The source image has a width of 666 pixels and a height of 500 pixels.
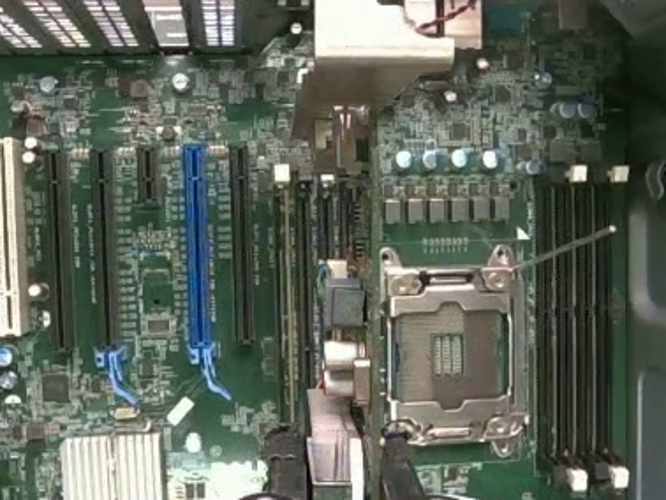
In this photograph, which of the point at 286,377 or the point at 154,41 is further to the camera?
the point at 286,377

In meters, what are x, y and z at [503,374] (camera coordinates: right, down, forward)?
(0.081, 0.059, 0.335)

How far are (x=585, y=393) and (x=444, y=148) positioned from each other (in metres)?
0.14

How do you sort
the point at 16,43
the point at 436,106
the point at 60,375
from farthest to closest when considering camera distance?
the point at 436,106 > the point at 60,375 > the point at 16,43

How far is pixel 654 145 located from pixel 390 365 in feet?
0.52

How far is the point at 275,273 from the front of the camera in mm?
319

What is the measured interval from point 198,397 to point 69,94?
149 mm

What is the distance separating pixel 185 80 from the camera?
31.1 cm

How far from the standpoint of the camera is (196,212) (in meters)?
0.31

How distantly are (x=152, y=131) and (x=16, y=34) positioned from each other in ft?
0.23

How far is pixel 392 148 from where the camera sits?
325 millimetres

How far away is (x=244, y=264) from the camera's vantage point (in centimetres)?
31.4

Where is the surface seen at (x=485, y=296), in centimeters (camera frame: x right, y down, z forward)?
(7.1, 2.2, 33.0)

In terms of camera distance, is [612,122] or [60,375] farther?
[612,122]

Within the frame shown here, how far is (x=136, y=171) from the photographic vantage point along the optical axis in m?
0.30

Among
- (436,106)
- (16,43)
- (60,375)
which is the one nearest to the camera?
(16,43)

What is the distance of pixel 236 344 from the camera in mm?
317

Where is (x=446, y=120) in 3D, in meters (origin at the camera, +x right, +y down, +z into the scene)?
(0.053, -0.061, 0.329)

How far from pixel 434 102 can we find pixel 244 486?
0.20 m

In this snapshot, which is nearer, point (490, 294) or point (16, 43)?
point (16, 43)

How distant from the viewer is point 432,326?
0.33m

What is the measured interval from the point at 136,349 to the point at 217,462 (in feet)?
0.21

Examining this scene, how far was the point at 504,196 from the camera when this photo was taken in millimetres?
333
